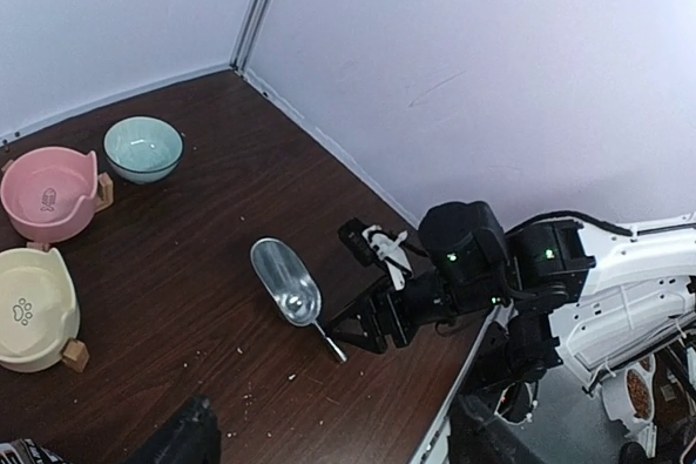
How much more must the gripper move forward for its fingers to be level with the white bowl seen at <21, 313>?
Only counting the approach direction, the white bowl seen at <21, 313> is forward of the fingertip plane by 7.1 inches.
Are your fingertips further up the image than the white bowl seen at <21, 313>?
No.
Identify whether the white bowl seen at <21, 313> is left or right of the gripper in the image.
In this image, the white bowl seen at <21, 313> sits on the gripper's left.
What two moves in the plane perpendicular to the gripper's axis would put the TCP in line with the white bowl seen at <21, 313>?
In the end effector's frame, pointing the fingers straight at the white bowl seen at <21, 313> calls for a shift of 12.9 inches to the left and 5.5 inches down.
